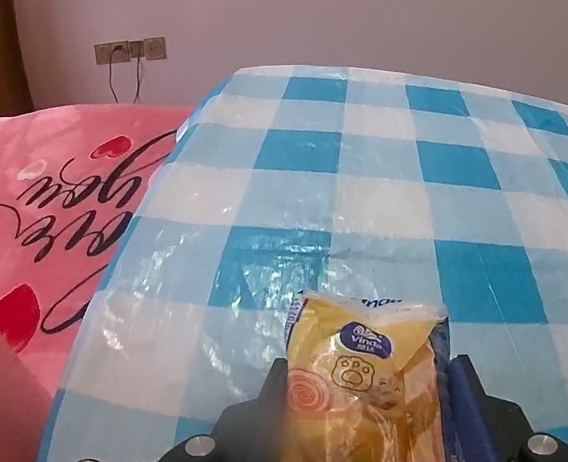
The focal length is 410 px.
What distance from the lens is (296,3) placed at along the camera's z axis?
1229mm

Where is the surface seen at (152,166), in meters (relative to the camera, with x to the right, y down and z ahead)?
(-0.162, -0.079, 0.475)

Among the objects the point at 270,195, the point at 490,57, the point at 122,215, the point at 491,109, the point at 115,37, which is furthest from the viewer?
the point at 115,37

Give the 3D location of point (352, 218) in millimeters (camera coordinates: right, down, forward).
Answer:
(39, -7, 232)

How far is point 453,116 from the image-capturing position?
32.8 cm

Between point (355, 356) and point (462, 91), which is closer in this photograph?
point (355, 356)

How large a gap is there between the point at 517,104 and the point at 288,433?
398mm

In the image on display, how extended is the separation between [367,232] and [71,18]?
1755 millimetres

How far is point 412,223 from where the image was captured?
0.744 feet

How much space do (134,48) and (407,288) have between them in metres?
1.610

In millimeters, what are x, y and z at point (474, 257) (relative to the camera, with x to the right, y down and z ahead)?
(103, 14, 205)

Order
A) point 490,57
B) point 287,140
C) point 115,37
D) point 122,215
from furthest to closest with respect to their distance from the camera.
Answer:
point 115,37 > point 490,57 > point 122,215 > point 287,140

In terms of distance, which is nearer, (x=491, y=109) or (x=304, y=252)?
(x=304, y=252)

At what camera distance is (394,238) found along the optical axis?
0.716ft

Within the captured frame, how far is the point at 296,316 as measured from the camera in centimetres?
12.7

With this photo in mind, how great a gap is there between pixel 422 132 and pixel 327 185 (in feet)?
0.356

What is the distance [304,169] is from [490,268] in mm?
135

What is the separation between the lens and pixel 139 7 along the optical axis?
4.339ft

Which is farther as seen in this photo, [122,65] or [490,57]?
[122,65]

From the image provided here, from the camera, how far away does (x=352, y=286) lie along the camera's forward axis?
0.195 meters

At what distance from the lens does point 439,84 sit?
1.251 ft

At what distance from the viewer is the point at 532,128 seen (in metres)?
0.320

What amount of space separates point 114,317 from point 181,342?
0.040m
